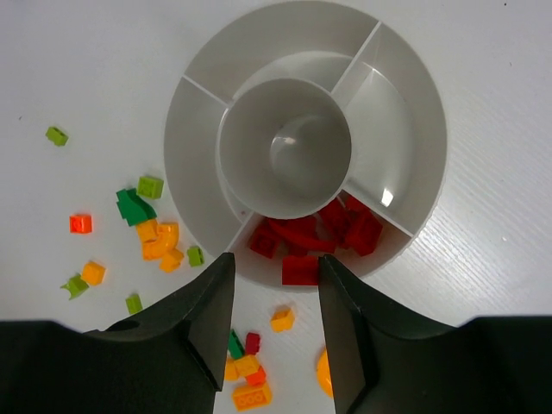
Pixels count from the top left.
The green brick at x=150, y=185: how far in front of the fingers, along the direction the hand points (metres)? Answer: 0.123 metres
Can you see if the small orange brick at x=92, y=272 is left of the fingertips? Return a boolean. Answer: true
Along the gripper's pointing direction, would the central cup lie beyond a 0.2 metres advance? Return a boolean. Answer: false
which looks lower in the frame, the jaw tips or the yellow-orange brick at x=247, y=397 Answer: the yellow-orange brick at x=247, y=397
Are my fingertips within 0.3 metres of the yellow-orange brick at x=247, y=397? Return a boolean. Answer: true
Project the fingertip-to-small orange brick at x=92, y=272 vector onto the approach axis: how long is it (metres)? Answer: 0.081 metres
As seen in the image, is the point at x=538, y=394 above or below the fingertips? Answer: below
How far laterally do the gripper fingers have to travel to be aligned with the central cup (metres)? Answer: right: 0.006 metres
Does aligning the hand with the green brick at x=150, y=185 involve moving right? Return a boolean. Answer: false
